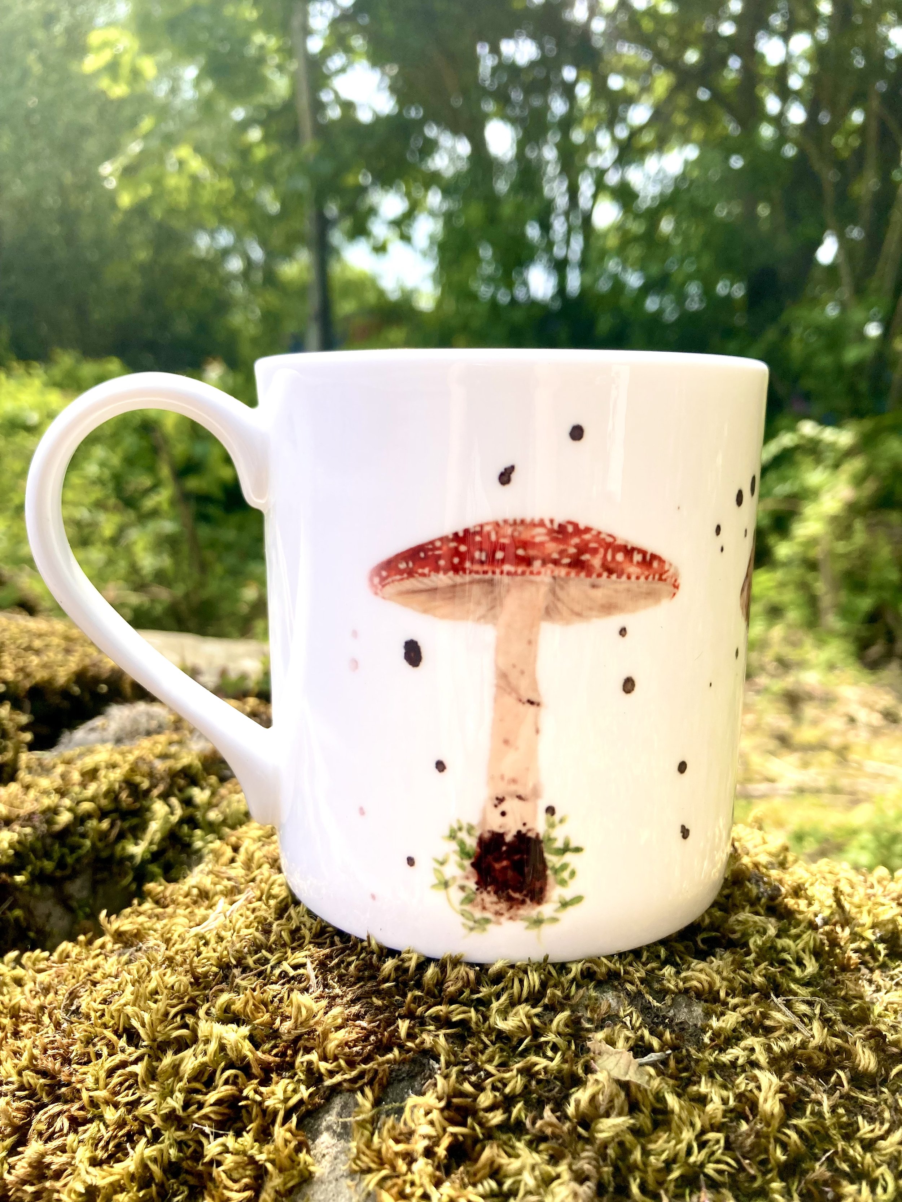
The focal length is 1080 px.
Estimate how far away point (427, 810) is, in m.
0.17
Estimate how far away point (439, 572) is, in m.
0.16
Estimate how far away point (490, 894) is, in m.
0.17
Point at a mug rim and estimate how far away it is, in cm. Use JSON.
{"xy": [510, 357], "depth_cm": 15.2}
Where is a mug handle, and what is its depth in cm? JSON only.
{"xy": [101, 613], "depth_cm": 18.0}
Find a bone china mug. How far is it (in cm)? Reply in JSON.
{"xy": [476, 632], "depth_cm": 15.9}
